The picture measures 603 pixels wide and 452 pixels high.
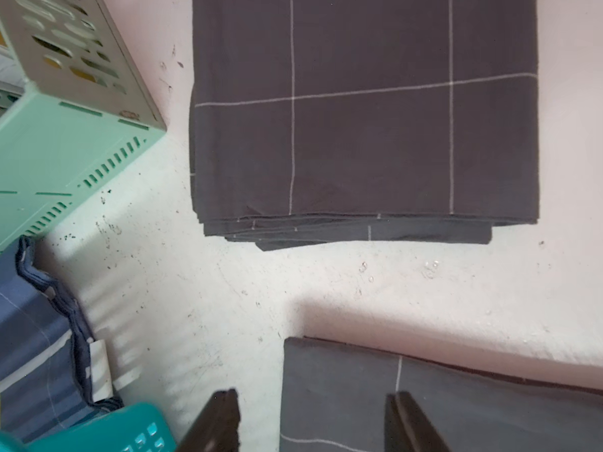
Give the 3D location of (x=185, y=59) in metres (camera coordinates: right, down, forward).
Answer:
(-0.082, -0.111, 0.245)

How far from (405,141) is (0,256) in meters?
0.32

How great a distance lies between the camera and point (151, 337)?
0.27 m

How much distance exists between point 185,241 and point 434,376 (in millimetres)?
186

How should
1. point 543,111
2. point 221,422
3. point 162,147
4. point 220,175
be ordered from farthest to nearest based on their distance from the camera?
point 162,147, point 220,175, point 543,111, point 221,422

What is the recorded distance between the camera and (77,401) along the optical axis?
0.27 m

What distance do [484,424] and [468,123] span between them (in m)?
0.15

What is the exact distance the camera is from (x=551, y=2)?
17.1 centimetres

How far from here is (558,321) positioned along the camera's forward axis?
0.18 m

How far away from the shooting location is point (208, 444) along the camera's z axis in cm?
7.6

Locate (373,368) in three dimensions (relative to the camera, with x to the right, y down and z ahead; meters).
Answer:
(0.042, 0.077, 0.196)

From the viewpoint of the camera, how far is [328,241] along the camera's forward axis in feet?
0.69

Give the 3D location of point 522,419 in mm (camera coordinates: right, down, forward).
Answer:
(117, 95, 173)

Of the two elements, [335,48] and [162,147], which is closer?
[335,48]

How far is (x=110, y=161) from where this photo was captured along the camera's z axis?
0.25m

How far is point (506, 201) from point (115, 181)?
10.74 inches

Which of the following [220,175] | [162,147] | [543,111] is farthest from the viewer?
[162,147]

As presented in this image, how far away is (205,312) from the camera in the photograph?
25.2 centimetres

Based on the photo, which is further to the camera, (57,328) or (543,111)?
(57,328)

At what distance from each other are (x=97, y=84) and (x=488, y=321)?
0.27 m

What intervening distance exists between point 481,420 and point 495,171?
0.13 m

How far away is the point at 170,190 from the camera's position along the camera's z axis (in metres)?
0.26

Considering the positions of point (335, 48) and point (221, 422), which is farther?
point (335, 48)
